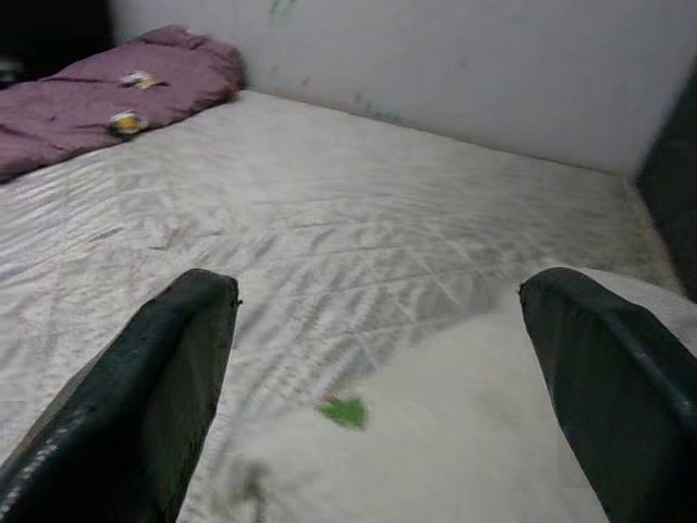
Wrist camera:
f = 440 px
Question: i need the depth for the spot at (318, 308)
Roughly is fine. Spell it out.
Answer: Six hundred fifty-two millimetres.

Question: The spot at (40, 189): less than 400 millimetres from camera?
Answer: No.

Question: Do you have the green scrap in sight?
Answer: Yes.

